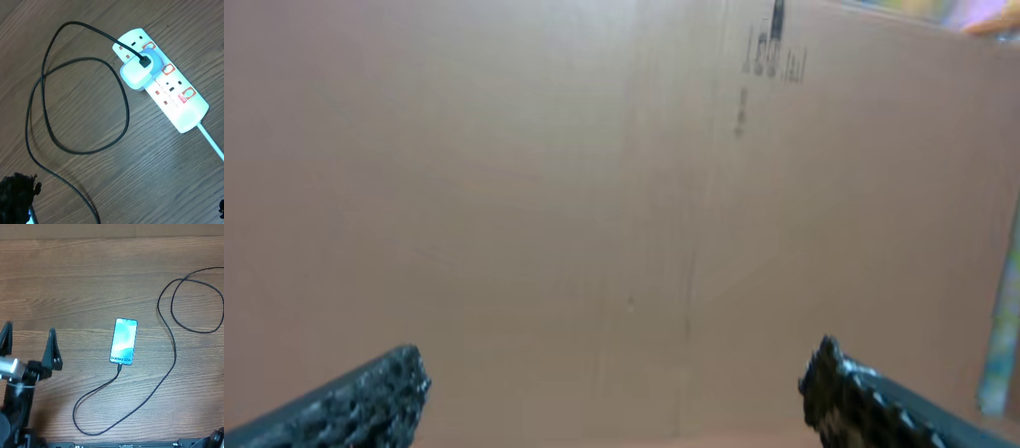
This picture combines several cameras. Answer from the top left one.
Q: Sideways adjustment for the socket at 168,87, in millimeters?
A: 60 to the right
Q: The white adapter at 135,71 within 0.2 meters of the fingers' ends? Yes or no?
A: no
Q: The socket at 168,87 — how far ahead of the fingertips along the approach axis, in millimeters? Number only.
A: 257
